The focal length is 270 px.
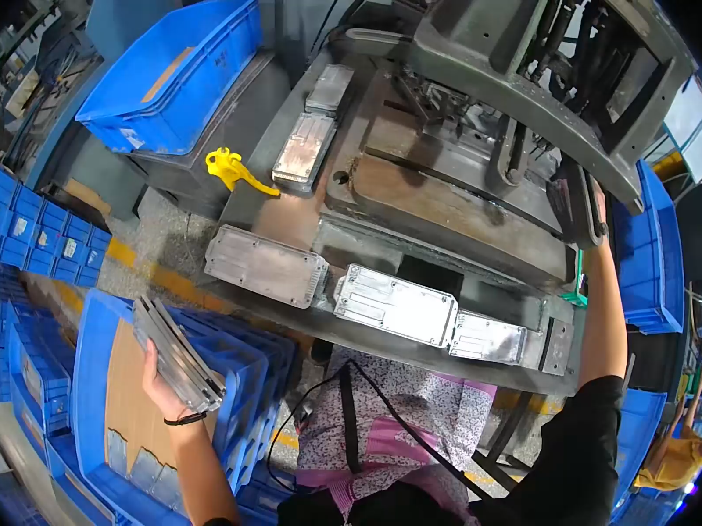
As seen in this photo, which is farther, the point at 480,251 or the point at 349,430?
the point at 349,430

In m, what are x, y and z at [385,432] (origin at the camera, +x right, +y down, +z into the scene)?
(0.072, 0.336, 0.456)

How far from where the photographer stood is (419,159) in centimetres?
35.8

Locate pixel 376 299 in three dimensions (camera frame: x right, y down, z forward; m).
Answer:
(0.032, 0.046, 0.332)

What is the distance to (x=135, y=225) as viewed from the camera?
1.182m

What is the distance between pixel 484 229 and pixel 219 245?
1.193ft

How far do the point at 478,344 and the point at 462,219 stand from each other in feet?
0.655

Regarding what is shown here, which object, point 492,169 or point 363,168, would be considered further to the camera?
point 363,168

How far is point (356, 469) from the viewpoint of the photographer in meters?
0.361

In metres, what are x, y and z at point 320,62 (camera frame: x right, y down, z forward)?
(-0.064, -0.456, 0.486)

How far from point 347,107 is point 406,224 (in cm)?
32.0

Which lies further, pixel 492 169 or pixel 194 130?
pixel 194 130

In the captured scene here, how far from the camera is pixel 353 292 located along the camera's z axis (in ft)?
1.087

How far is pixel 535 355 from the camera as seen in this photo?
42.9 cm

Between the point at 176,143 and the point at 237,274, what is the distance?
0.443 meters

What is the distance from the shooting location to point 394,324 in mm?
326

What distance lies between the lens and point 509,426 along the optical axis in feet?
2.673

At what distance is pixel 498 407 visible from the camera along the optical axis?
1.045 meters

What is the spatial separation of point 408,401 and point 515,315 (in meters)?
0.295

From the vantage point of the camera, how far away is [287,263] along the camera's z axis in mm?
332

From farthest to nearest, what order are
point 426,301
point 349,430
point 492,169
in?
point 349,430
point 426,301
point 492,169

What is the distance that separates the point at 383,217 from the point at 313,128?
23.1 cm

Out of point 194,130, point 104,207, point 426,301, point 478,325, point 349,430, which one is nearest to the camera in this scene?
point 426,301
